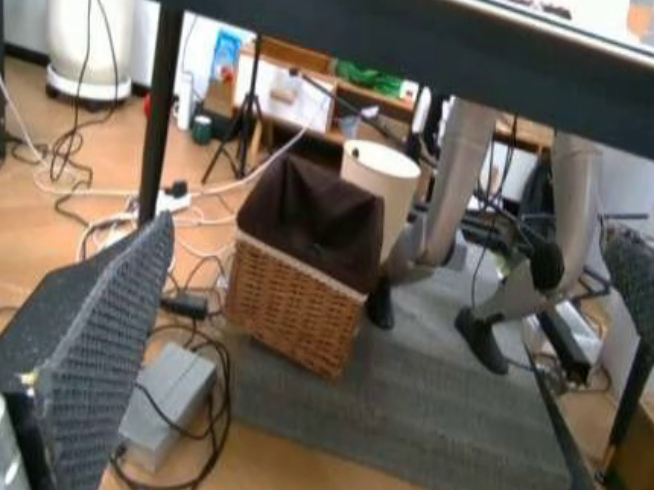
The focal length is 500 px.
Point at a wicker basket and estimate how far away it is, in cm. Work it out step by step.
Position in the image: (295, 309)
Endpoints: (231, 278), (352, 339)
Span in pixels = sqrt((352 - 231)^2 + (339 - 278)^2) = 136 px
Real span ≈ 28.9 cm
Distance = focal length * real span / span in pixels = 500 * 28.9 / 136 = 106.2 cm
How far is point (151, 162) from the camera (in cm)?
109.6
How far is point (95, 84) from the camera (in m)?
2.385
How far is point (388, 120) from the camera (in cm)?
231.7
